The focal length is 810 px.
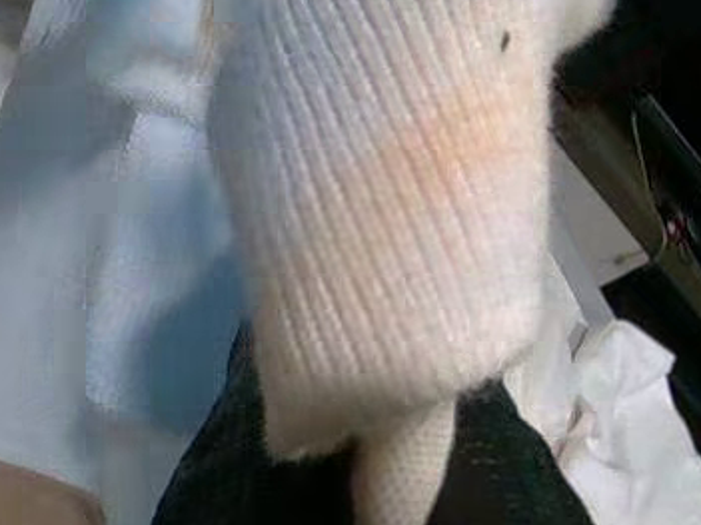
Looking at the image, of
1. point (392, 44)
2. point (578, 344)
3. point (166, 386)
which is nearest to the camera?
point (392, 44)

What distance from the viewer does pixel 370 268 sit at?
0.055 metres

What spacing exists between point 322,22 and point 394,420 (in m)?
0.029

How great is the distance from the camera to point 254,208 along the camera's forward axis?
5.9cm

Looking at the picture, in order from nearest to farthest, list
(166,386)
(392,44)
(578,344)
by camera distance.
(392,44), (166,386), (578,344)

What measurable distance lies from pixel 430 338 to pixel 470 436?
1.5cm

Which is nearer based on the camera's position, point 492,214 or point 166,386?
point 492,214

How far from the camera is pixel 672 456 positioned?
67.0 cm

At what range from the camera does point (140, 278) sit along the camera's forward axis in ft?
0.348

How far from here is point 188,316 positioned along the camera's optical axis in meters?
0.106

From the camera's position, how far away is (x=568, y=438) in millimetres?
473

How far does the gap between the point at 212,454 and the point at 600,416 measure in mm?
554

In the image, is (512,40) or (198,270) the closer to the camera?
(512,40)

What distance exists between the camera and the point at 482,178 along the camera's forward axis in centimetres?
5.5

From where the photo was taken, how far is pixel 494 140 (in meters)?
0.055

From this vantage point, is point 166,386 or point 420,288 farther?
point 166,386

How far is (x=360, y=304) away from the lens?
55 millimetres

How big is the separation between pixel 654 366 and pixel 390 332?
684mm

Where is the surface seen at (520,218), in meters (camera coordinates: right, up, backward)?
(0.012, 0.003, -0.057)

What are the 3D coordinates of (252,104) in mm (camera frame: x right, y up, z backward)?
(-7, 12, -59)

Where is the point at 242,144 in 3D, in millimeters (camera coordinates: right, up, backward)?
(-8, 9, -59)
